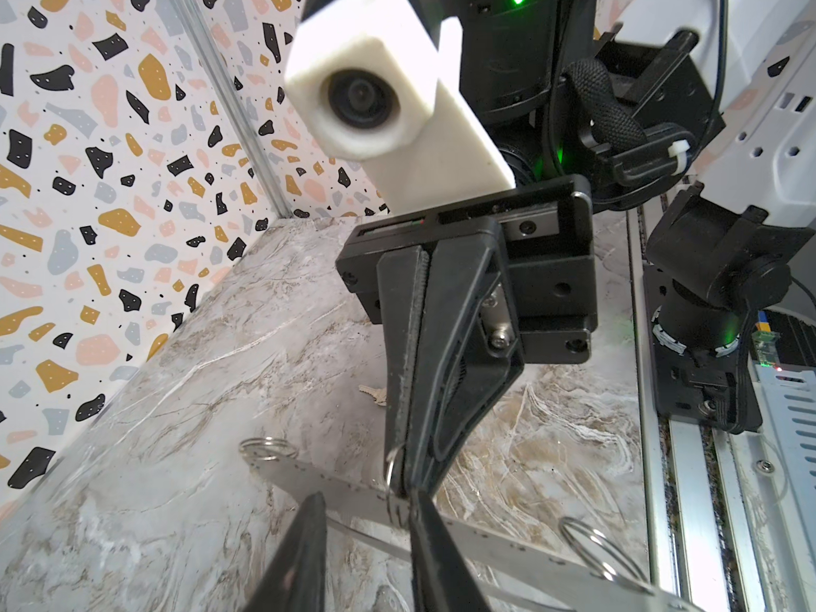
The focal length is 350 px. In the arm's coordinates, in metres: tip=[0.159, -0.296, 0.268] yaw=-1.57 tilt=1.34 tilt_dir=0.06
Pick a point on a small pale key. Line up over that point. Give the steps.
Small pale key: pixel (375, 392)
Going straight down, the gripper lands: below the picture
Gap right in the picture ~ -0.060 m
Gap up in the picture ~ 0.232 m
Picture right, in the arm's axes = (cos(yaw), sin(yaw)) = (cos(-1.57), sin(-1.57)) = (0.001, -1.000)
Picture up, in the arm's axes = (-sin(yaw), cos(yaw)) = (1.000, 0.001)
Move = gap right * picture right + gap up * picture up = -0.060 * (0.001, -1.000) + 0.232 * (1.000, 0.001) = (0.232, 0.060) m
New position = tip + move = (0.159, -0.296) + (0.232, 0.060) = (0.391, -0.236) m
Length of the move = sqrt(0.232**2 + 0.060**2) = 0.240 m
Lined up already (within 0.02 m)? 0.240 >= 0.02, so no
